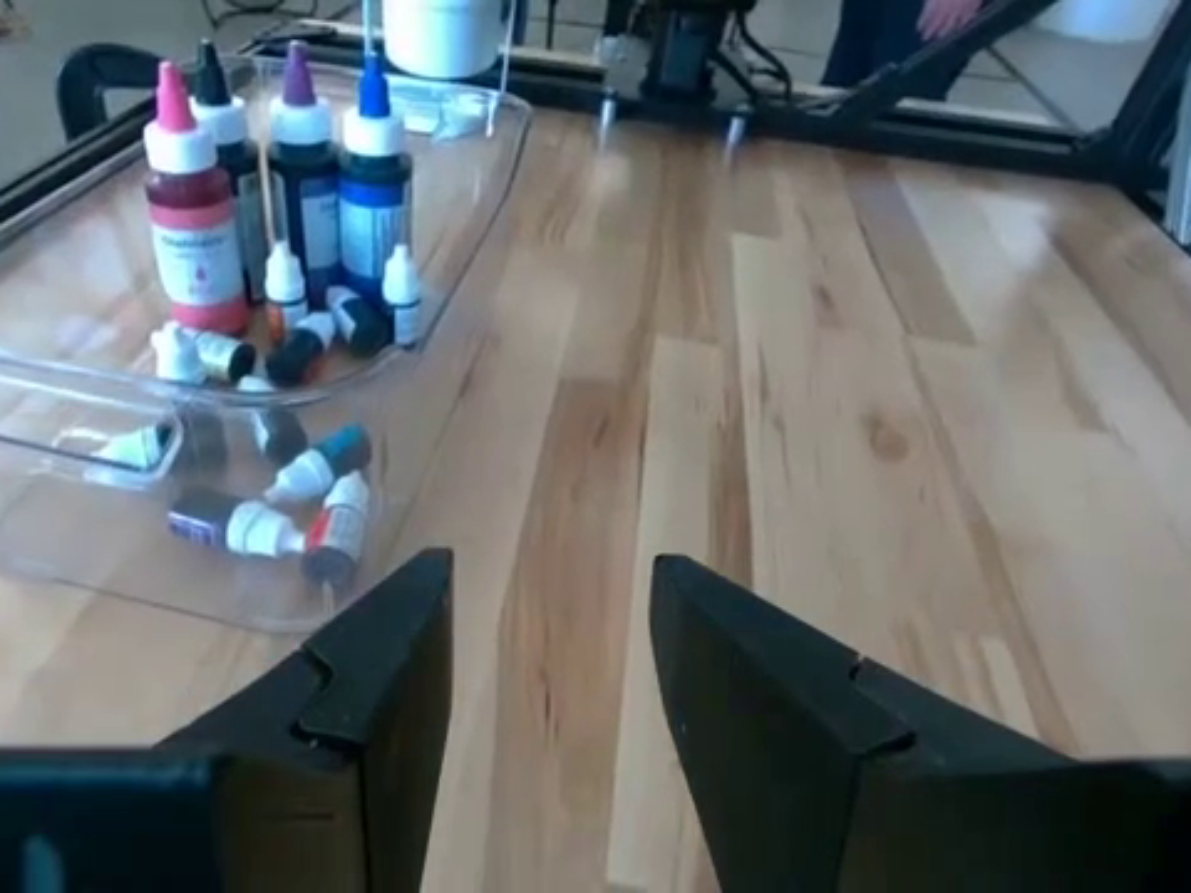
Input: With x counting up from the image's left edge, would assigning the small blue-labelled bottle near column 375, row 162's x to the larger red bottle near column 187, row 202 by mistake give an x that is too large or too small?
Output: too large
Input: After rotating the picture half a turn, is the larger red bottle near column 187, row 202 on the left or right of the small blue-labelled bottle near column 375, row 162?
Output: right
